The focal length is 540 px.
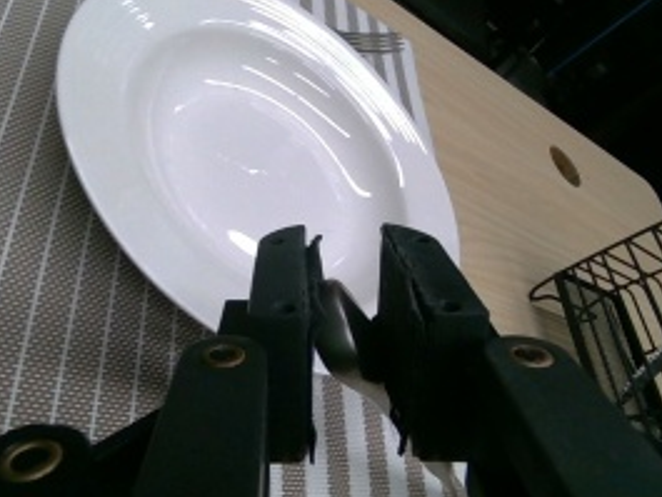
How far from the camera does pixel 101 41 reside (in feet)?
0.680

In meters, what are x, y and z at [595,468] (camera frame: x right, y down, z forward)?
(0.025, 0.021, 0.054)

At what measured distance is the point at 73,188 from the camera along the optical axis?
206mm

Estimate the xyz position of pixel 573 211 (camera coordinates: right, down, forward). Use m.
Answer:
(0.229, -0.036, 0.527)

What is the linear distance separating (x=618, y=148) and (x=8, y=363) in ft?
6.157

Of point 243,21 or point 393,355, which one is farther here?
point 243,21

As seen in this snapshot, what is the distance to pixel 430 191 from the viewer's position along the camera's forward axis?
30.9 centimetres

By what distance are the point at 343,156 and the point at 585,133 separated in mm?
1670

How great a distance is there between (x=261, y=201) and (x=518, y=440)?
212mm

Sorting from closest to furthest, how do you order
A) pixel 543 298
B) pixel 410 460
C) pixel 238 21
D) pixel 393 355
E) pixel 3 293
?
pixel 393 355, pixel 3 293, pixel 410 460, pixel 238 21, pixel 543 298

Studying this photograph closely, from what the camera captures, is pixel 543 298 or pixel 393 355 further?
pixel 543 298

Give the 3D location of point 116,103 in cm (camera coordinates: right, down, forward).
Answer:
(-8.2, -5.6, 20.3)

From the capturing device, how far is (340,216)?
0.955 feet

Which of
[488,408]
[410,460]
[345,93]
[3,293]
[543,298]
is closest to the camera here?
[488,408]

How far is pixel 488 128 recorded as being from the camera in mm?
489

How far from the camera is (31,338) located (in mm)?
173

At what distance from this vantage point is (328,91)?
12.15 inches

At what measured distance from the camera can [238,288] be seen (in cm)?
20.3

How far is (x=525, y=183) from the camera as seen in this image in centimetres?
48.3

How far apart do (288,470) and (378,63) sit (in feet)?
1.015

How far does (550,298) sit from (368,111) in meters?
0.202

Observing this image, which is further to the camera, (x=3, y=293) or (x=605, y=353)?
(x=605, y=353)

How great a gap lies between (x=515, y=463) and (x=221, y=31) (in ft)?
0.845
